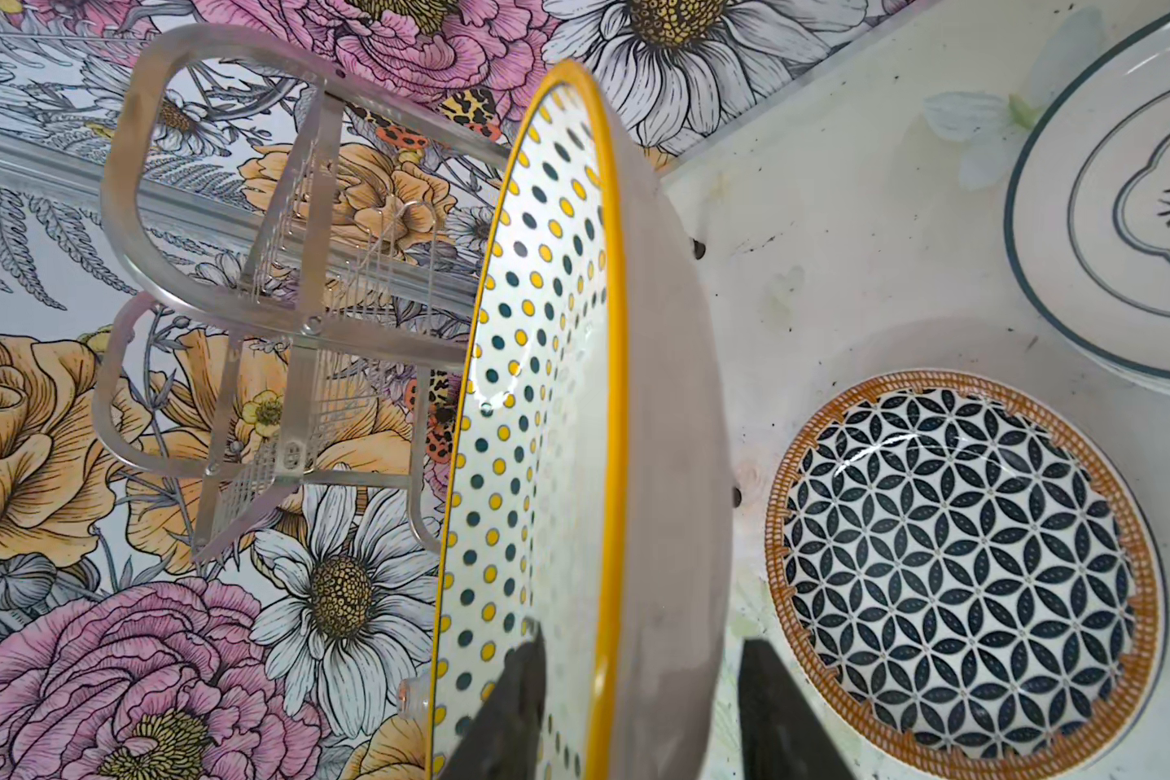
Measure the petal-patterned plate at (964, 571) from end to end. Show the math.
True size ~ 19.8 cm
Endpoints: (835, 708), (1095, 448)
Size in pixels = sqrt((1095 - 835)**2 + (708 - 448)**2) = 368 px
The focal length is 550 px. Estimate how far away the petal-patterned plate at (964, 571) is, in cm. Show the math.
Distance = focal length * true size / size in pixels = 550 * 19.8 / 368 = 29.6 cm
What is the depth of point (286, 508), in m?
0.74
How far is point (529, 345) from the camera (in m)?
0.21
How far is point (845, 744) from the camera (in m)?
0.36
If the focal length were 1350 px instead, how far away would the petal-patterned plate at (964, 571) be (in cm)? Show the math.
Distance = focal length * true size / size in pixels = 1350 * 19.8 / 368 = 72.6 cm
